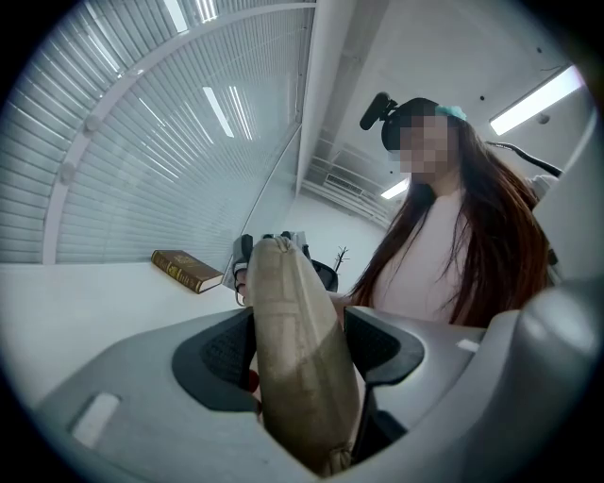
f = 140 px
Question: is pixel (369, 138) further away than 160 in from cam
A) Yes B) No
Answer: B) No

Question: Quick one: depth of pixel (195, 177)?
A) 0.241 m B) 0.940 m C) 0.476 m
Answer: C) 0.476 m

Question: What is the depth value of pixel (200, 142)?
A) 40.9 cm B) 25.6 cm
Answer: A) 40.9 cm

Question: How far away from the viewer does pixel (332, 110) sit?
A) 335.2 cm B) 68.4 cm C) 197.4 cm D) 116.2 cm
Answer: C) 197.4 cm

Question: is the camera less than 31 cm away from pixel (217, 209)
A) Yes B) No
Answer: B) No

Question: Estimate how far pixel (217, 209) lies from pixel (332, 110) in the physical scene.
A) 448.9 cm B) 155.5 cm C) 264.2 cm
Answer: C) 264.2 cm

